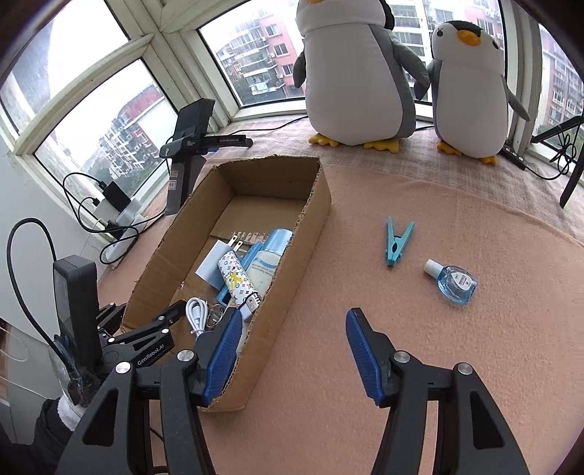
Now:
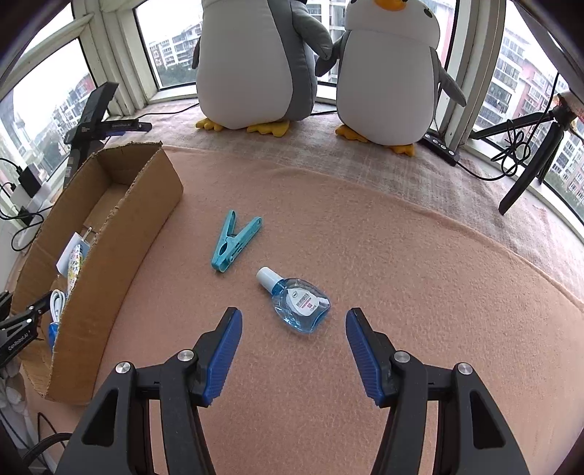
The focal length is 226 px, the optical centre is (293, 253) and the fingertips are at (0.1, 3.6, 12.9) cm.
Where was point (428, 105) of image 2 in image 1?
[504, 123]
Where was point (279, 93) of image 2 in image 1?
[390, 115]
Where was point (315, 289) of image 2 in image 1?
[466, 272]
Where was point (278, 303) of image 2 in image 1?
[443, 285]
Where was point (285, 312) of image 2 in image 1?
[449, 290]
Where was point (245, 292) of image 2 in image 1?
[414, 281]
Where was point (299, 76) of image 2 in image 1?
[406, 99]
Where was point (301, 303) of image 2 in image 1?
[461, 282]
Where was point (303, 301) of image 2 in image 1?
[462, 280]
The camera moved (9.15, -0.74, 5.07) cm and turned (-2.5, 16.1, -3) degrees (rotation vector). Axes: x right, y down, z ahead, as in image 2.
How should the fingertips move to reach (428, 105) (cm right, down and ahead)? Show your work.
Same point in image 1: (504, 123)
Lens distortion: too large to triangulate
Depth ≈ 17.4 cm
Right of the camera ≈ 14.8 cm
Down from the camera ≈ -16.2 cm
Offset = (right, down, depth) − fingertips = (14.8, -16.2, 17.4) − (0.1, 3.6, 12.9) = (14.7, -19.8, 4.5) cm
Between the fingers? no
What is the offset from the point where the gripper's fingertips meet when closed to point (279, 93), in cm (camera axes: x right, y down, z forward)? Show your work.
Same point in image 1: (390, 115)
Lens distortion: too large to triangulate
Depth ≈ 22.0 cm
Right of the camera ≈ -1.6 cm
Down from the camera ≈ -19.0 cm
Offset = (right, down, depth) − fingertips = (-1.6, -19.0, 22.0) − (0.1, 3.6, 12.9) = (-1.7, -22.6, 9.1) cm
Between the fingers? no
